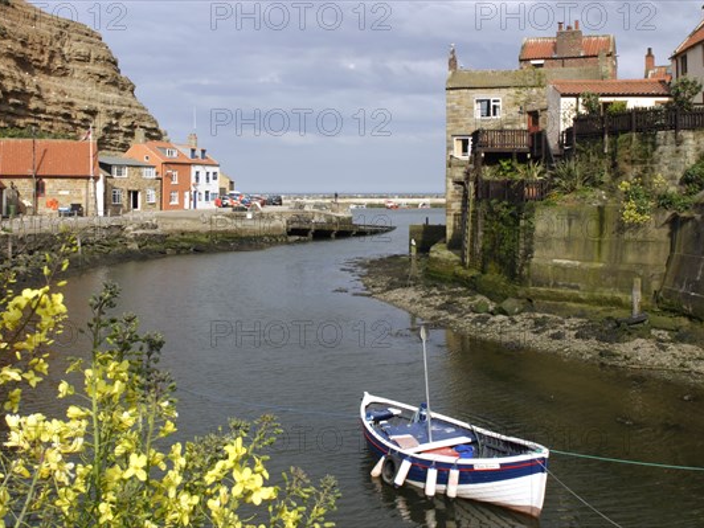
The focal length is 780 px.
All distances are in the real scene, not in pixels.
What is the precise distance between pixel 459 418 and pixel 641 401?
5515 millimetres

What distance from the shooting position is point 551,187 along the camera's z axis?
1463 inches

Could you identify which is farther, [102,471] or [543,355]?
[543,355]

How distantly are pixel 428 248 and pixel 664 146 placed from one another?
30.7m

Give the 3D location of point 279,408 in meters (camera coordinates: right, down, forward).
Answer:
(-2.15, 4.31, 23.13)

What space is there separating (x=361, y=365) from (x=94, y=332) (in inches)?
940

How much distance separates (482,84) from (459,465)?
3756 centimetres

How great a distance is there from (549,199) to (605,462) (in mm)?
18820

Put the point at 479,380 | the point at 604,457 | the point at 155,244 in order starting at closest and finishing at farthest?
the point at 604,457
the point at 479,380
the point at 155,244

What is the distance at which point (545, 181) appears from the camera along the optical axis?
36959mm

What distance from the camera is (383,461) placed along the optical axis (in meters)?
18.0

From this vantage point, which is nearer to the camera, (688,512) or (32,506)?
(32,506)

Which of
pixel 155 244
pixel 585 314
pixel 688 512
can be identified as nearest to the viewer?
pixel 688 512

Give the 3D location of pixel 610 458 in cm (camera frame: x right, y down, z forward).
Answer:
(631, 474, 1901)

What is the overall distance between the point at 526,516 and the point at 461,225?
33.4 meters

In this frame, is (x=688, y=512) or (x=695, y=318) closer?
(x=688, y=512)

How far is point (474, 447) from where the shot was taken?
18.2 meters

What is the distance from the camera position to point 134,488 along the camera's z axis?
4.74 metres

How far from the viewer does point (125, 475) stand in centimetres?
433

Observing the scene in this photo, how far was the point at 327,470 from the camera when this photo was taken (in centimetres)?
1838

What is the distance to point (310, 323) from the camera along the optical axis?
37317mm

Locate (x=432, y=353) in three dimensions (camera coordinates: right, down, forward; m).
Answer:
(3.08, 3.47, 29.93)

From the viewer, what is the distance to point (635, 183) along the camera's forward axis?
33.9 meters
